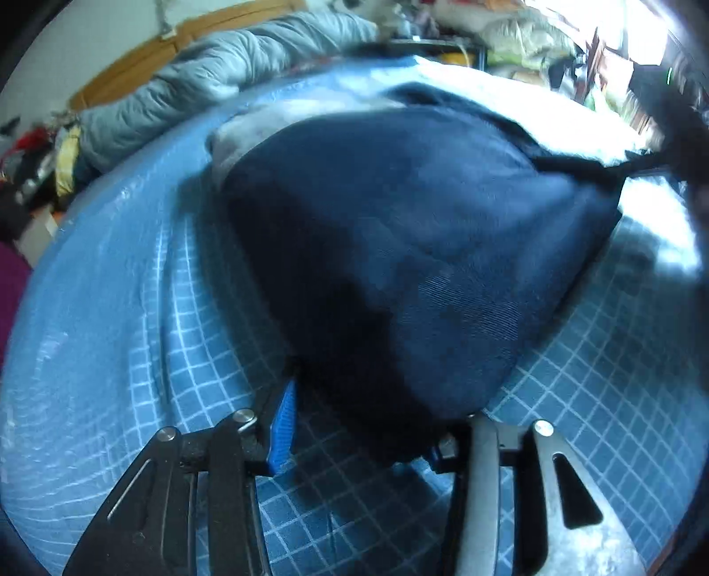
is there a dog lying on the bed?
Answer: no
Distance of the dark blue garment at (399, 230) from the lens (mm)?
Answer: 104 mm
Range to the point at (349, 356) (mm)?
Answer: 94 mm
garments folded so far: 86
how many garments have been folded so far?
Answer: 86 garments
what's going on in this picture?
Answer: a gripper is reaching toward a dark piece of fabric lying on a blue bed cover with a white grid pattern, with a rumpled blanket and clutter in the background.
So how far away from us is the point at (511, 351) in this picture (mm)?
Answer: 88 mm
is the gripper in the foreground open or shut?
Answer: open
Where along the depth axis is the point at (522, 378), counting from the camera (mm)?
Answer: 107 mm
